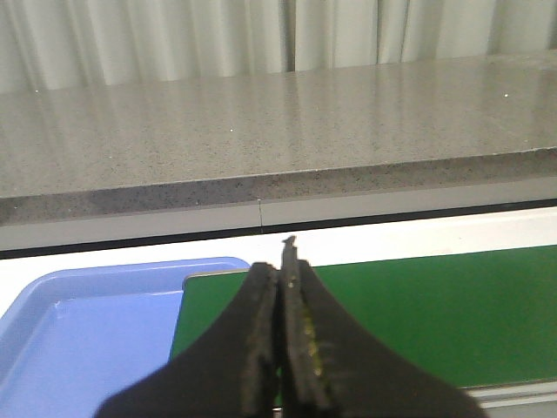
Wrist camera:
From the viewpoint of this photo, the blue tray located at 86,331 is 0.457 meters away.
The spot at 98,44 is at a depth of 1.071 meters.
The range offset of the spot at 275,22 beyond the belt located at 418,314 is 0.704 meters.
